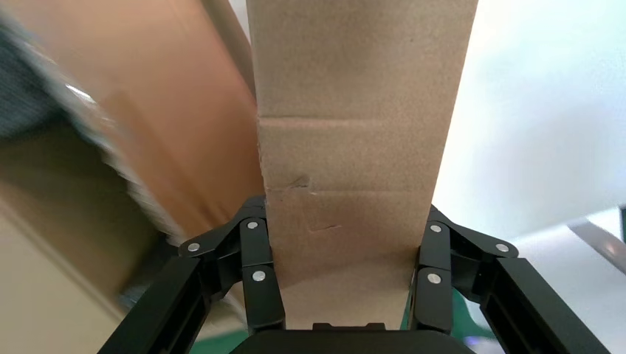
What's the z-distance of the spot at (97, 219) from the camera? Use m. Roughly is fine. Tell me briefly.
Around 0.45m.

I need the actual distance from the spot at (520, 23) to the spot at (97, 219), not the on-screen one. Use m. Roughly is fine. Tell me briefly.
About 0.57m, straight-line.

Is the spot at (520, 23) nearer the camera than the spot at (481, 151), or is it the reverse? Tell me briefly.
Looks like the spot at (520, 23).

Tell me the distance from the viewpoint to the spot at (109, 218). Use m. Roughly is fine. Tell me briefly.
Roughly 0.47m.

At what distance from the camera does the spot at (79, 220) appear? Use m. Roughly is fine. Tell me briefly.
Its depth is about 0.43m.

What's the distance from my viewpoint to the spot at (135, 281)? Use m. Roughly is fine. Tell me briefly.
I'd estimate 0.46m.

how far is the spot at (481, 151) from the spot at (79, 220) in real life
Use m. Roughly is fine. Tell me briefly.
That's roughly 0.53m.

